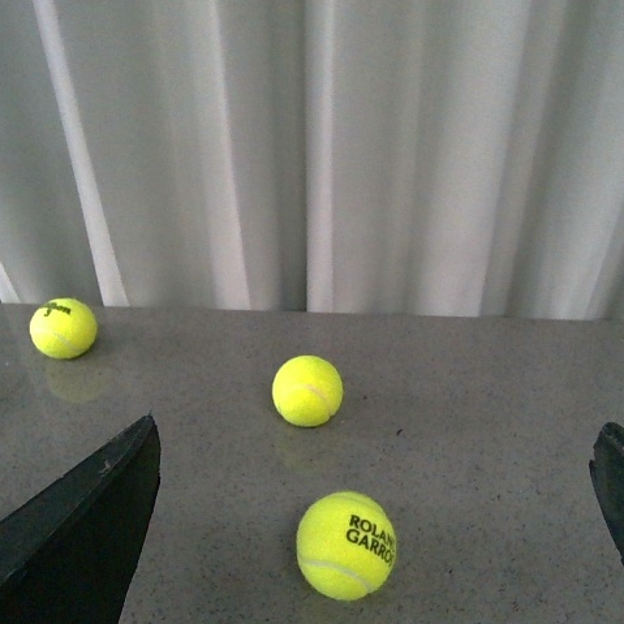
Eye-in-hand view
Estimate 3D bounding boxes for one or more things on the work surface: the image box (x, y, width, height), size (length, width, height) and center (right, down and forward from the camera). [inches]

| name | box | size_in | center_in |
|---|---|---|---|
| yellow tennis ball | [297, 491, 100, 110] | [2.4, 1.8, 2.7] | [0.9, 6.5, 13.5] |

